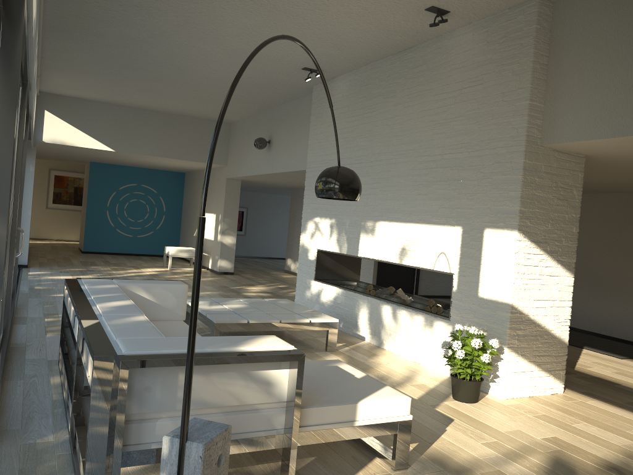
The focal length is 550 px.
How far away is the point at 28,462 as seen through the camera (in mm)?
2528

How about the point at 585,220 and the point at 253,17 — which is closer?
the point at 253,17

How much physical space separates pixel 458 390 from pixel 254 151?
6624 mm

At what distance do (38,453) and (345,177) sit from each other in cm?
211

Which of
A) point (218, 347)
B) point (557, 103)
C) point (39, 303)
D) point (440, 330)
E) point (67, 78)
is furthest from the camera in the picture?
point (67, 78)

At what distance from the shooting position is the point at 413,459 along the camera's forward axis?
293cm

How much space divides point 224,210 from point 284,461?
8904 millimetres

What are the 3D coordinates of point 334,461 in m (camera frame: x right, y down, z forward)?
(0.09, 1.19, 2.82)

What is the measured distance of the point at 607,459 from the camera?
3161 mm

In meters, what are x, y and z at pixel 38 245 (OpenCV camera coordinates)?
(-7.28, 0.39, 14.33)

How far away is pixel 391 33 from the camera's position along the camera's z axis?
515 cm

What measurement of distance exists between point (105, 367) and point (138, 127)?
8.84 meters

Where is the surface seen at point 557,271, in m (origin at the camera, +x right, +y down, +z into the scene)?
(1.92, 0.32, 4.36)

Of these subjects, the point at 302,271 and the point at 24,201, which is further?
the point at 24,201

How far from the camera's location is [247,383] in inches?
93.5

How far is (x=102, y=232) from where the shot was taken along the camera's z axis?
13.3m

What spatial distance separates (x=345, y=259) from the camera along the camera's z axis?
7.21 meters

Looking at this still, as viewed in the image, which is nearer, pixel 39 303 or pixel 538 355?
pixel 538 355

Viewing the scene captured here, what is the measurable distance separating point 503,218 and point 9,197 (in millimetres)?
3354

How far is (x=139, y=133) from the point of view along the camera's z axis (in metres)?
10.2

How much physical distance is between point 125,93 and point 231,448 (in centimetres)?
785

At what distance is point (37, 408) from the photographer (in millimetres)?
3192

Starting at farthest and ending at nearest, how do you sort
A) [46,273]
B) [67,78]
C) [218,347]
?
[46,273] → [67,78] → [218,347]
